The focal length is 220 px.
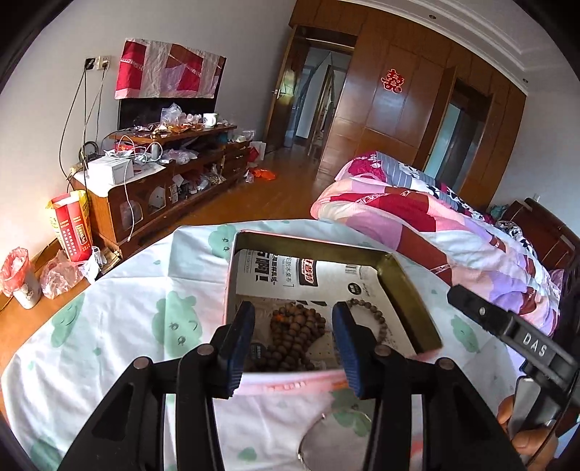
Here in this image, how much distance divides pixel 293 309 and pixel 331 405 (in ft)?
0.319

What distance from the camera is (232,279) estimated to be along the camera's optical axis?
191 millimetres

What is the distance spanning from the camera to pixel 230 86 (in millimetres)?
1634

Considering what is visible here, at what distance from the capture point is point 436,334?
0.175m

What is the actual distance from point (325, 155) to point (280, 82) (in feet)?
4.035

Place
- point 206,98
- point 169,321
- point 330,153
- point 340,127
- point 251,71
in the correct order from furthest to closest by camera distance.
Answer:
point 330,153 > point 340,127 > point 251,71 > point 206,98 > point 169,321

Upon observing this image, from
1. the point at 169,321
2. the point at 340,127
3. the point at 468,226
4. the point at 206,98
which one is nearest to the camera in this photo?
the point at 169,321

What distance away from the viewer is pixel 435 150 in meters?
2.815

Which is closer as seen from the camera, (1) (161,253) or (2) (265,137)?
(1) (161,253)

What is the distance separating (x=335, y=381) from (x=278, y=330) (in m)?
0.069

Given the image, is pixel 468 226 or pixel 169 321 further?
pixel 468 226

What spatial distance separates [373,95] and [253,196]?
2067mm

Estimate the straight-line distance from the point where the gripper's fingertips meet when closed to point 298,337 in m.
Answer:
0.065

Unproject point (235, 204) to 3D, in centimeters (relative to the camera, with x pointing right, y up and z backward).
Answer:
(-42.8, 33.8, -161.6)

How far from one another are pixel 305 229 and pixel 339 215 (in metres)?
0.353

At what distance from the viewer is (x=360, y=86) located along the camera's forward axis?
7.146ft

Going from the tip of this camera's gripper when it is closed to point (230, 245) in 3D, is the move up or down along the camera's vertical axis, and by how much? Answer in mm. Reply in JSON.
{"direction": "up", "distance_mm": 40}

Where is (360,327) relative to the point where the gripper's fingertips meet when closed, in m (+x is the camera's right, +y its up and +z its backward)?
(0.030, 0.001, 0.040)

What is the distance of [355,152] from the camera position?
2687mm

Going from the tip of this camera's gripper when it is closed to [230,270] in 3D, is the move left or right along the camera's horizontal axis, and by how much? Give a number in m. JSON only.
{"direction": "left", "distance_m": 0.050}

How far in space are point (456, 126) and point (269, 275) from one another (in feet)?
13.172

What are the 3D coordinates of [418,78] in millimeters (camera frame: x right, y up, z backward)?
(1599, 2162, -1844)

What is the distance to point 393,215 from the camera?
58.8 cm

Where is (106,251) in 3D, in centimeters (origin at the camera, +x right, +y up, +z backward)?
(-96.7, -0.9, -86.0)

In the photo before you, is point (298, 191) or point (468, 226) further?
point (298, 191)

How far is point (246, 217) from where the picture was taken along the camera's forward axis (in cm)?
150.4

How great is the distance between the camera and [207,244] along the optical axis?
10.03 inches
